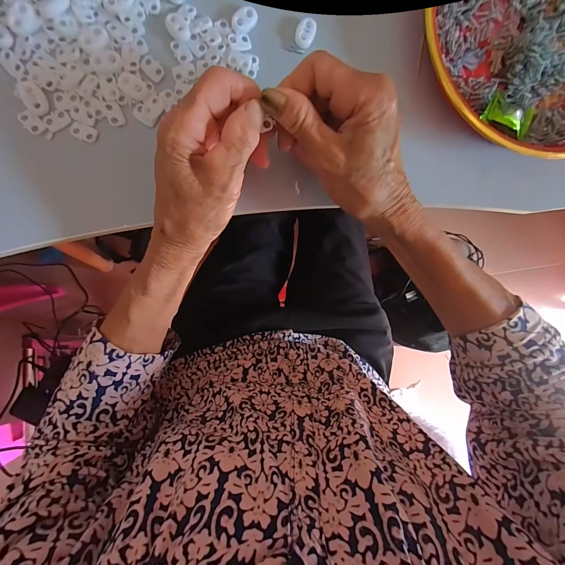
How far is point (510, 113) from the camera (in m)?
0.242
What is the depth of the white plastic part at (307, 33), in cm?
23.9
